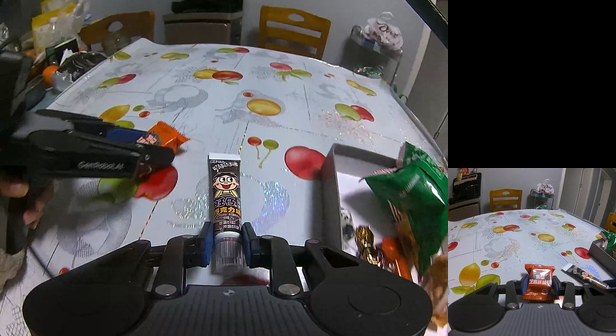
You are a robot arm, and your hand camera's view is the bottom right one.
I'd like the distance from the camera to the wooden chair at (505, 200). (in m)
Roughly 1.087 m.
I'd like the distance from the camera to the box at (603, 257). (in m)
Roughly 0.210 m.
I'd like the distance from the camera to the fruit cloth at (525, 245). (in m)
Roughly 0.261 m.
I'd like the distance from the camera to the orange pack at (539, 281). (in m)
Roughly 0.136 m.
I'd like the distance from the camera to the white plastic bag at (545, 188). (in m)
Roughly 1.113 m.
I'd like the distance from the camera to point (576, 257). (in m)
Roughly 0.240 m.
